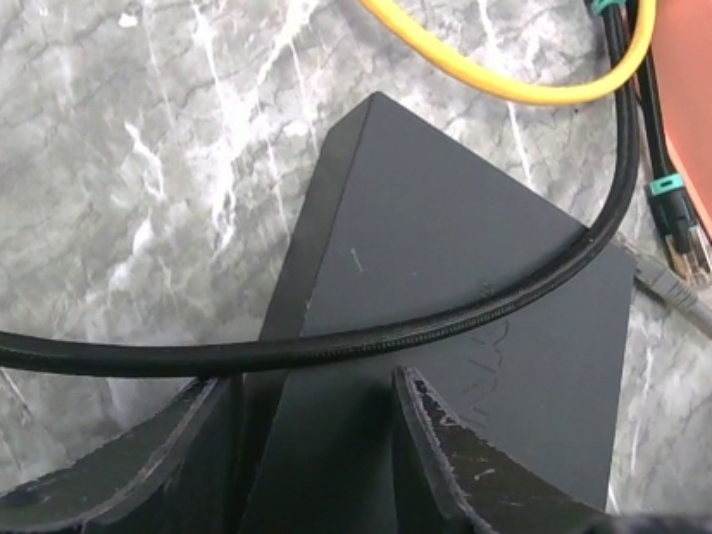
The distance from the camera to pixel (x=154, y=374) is 5.3 inches.
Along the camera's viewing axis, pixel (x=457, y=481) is 3.3 inches out.
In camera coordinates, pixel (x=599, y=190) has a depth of 9.8 inches.
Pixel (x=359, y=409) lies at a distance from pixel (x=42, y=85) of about 4.0 inches.
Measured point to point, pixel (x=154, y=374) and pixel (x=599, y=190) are 7.0 inches apart.
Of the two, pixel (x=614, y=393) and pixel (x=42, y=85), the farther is pixel (x=614, y=393).
